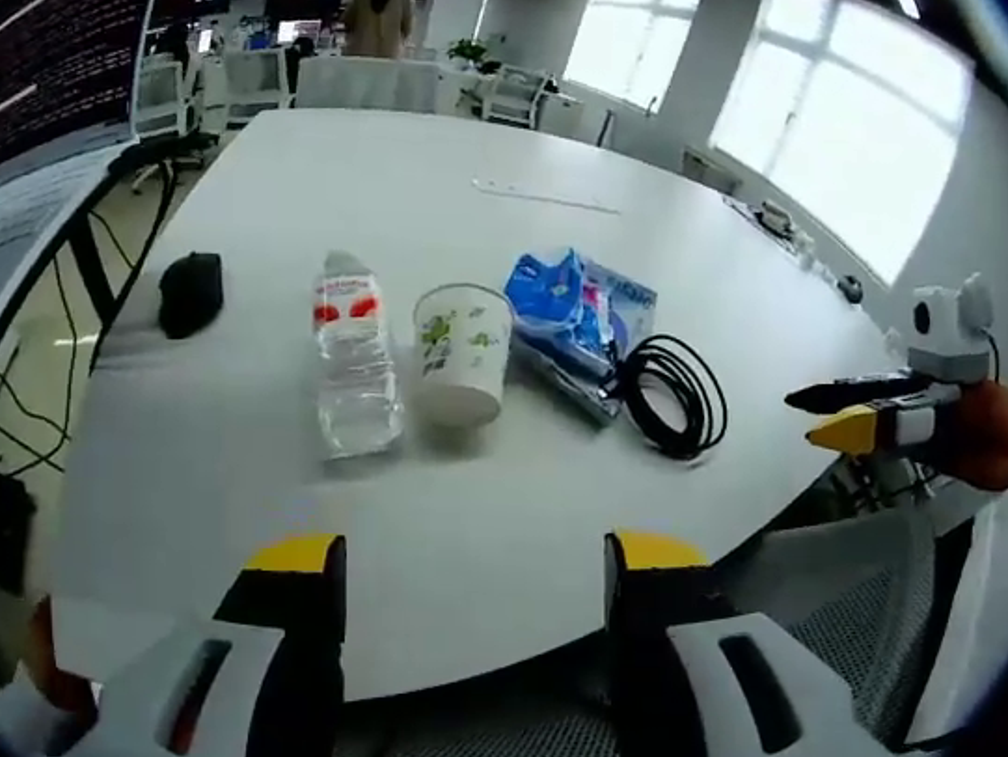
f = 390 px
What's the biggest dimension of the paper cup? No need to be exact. In real life, the paper cup is about 9 cm long.
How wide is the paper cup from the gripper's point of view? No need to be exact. To grasp the paper cup, the gripper must open about 6 cm.
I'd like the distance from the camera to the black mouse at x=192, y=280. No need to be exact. The black mouse at x=192, y=280 has a depth from the camera of 26 cm.
